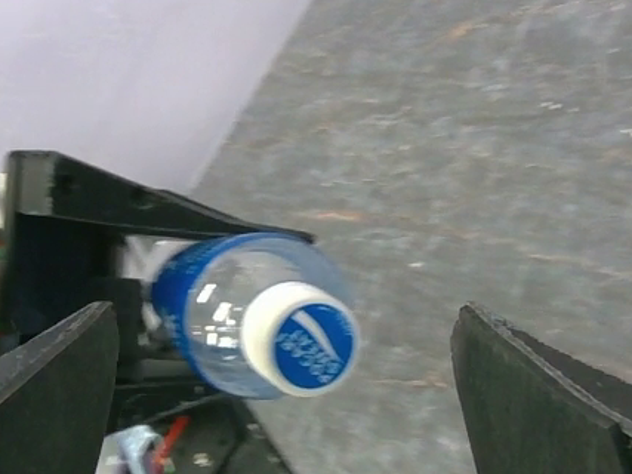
[request] With the gripper camera view in mind, would the white cap at [301, 329] be wider than 2 cm? (yes/no)
[reply] yes
[request] where is the white cap at [301, 329] relative to the bottle at [265, 342] in camera left/right, up/down, forward/back terms? (in centimetres)
[reply] right by 1.0 cm, up by 0.4 cm, forward by 0.1 cm
